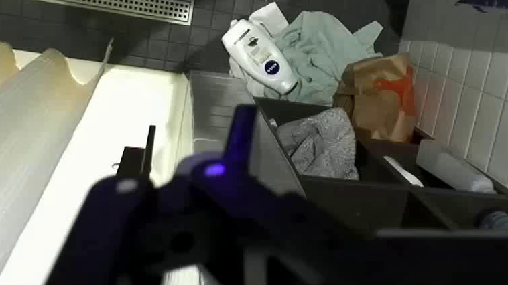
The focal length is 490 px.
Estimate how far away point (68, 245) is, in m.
0.089
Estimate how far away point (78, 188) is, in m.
0.733
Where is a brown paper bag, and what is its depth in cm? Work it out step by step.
Position in the image: (374, 96)
Endpoints: (371, 58), (376, 139)
Size in the image = √((376 - 371)² + (139 - 58)²) = 81 px
Physical size ≈ 20.5 cm
Distance from the camera = focal length · physical size / size in the image = 490 · 20.5 / 81 = 124.0 cm
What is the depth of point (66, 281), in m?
0.081
